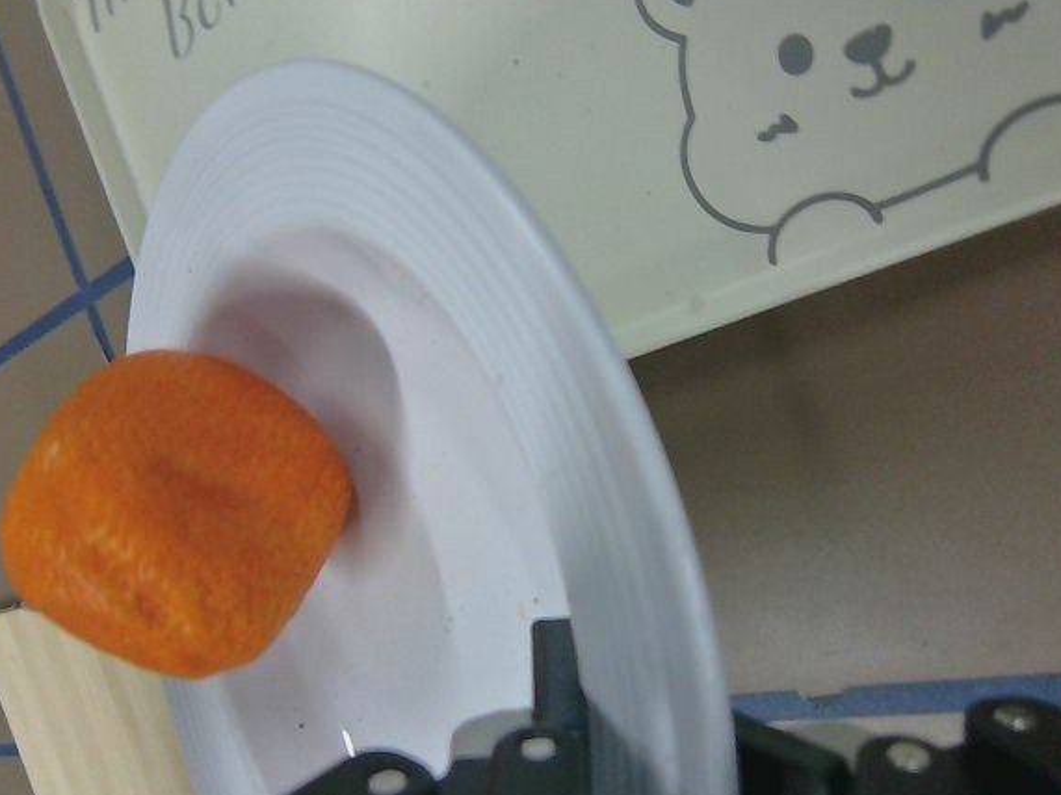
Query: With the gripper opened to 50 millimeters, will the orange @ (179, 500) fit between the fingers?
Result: no
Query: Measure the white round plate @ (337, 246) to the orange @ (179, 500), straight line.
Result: 73 millimeters
